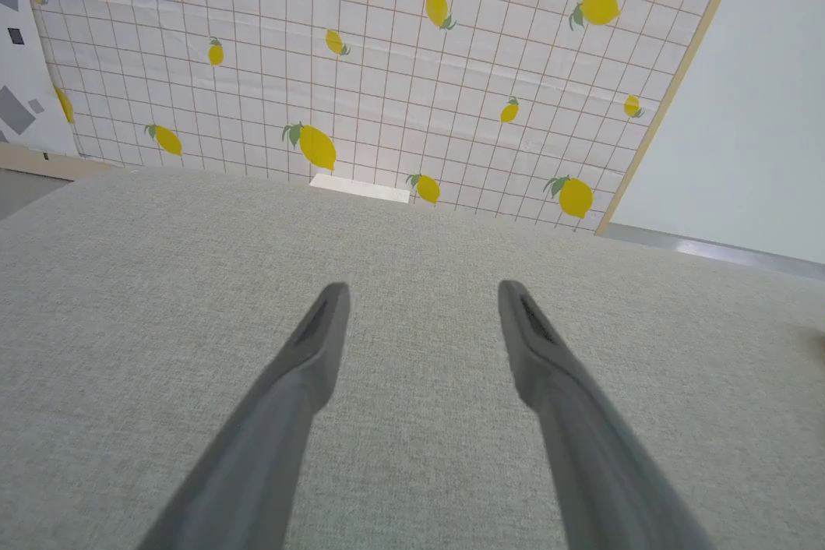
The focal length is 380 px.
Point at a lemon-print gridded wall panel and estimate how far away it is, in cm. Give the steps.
Pixel: (378, 93)
Edges: (75, 116), (661, 116)
Apparent size = 661 - 75 = 586 px
Real size ~ 123.6 cm
Distance = focal length * real size / apparent size = 380 * 123.6 / 586 = 80.2 cm
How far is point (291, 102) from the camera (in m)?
0.76
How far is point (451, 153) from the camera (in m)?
0.81
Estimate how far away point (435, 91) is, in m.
0.73
